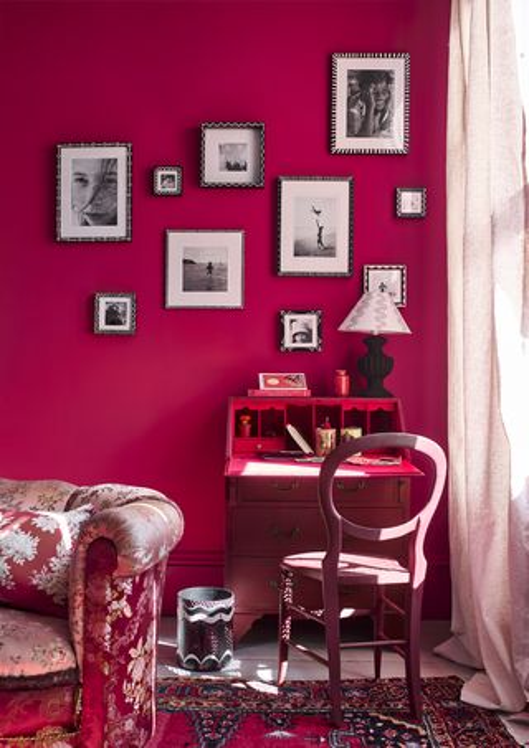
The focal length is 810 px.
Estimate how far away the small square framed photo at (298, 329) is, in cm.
385.4
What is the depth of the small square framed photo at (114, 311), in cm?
385.7
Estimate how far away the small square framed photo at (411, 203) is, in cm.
383.0
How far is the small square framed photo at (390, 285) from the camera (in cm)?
384.4
